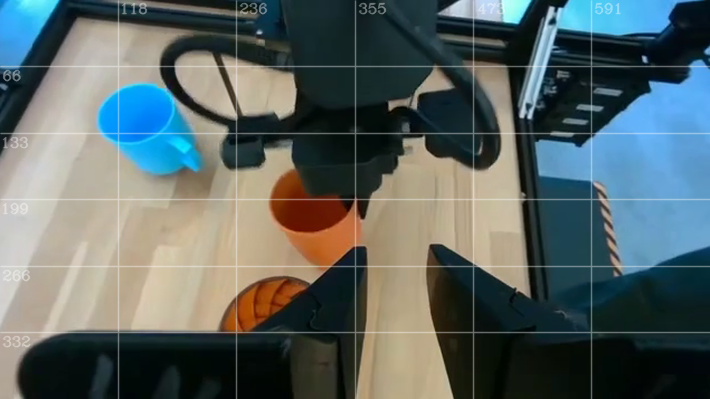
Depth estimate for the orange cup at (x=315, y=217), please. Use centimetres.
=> 36.9
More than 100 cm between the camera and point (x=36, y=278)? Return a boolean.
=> false
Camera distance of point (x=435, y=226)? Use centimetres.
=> 48.3
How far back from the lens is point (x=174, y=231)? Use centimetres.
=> 45.8
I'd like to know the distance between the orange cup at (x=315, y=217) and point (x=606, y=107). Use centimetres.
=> 60.0
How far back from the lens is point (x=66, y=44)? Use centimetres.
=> 58.0
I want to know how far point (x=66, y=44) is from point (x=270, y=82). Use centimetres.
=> 33.5
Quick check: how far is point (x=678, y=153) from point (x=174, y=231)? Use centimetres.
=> 196.9
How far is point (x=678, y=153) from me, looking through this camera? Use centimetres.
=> 154.1
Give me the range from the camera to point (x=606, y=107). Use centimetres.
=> 65.0
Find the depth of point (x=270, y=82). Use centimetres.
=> 57.0
